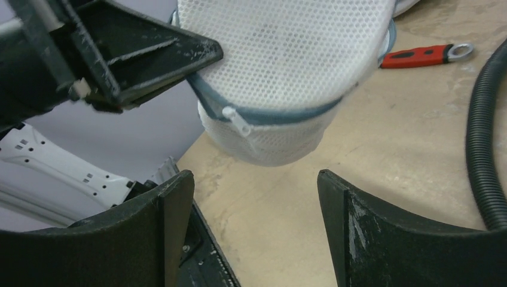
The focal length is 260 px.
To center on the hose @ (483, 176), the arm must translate right.
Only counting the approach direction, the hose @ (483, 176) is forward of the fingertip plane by 2.4in.
